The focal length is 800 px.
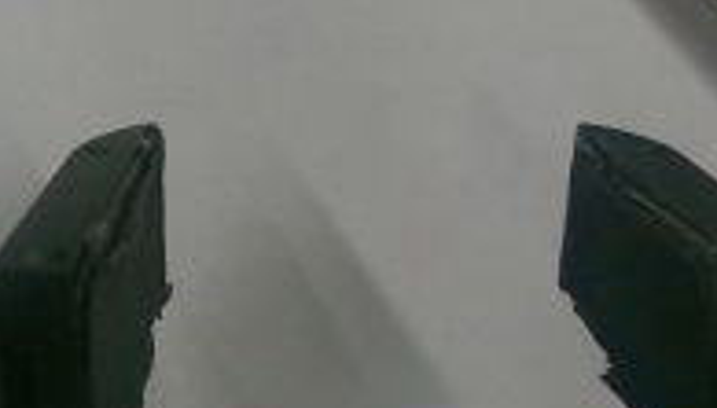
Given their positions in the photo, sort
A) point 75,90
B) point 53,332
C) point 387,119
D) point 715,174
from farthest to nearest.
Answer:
point 715,174 → point 387,119 → point 75,90 → point 53,332

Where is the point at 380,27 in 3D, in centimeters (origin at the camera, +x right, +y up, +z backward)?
(0.4, 3.6, -16.1)

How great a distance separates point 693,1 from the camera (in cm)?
19.5

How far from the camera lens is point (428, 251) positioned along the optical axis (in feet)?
0.49

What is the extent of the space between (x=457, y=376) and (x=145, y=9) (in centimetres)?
8.6

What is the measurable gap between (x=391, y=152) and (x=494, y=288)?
1.23 inches

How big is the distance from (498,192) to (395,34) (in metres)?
0.04

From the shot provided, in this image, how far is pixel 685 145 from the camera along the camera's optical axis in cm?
17.9

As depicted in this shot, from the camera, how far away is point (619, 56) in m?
0.18

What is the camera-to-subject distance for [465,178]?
0.512 ft

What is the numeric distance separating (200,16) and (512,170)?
6.8cm

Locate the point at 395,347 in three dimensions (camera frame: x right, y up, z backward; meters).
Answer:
(0.006, -0.024, -0.140)

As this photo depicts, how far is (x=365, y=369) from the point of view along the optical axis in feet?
0.45

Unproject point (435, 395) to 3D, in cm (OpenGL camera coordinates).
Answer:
(1.3, -3.2, -14.0)

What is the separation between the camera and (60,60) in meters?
0.13

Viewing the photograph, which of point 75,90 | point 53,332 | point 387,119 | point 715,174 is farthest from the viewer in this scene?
point 715,174

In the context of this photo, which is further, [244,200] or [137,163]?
[244,200]

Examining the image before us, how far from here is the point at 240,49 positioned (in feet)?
0.48

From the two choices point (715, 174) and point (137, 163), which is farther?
point (715, 174)

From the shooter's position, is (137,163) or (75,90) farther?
(75,90)

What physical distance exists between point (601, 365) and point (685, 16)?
9.0 cm

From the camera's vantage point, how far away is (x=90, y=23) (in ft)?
0.45
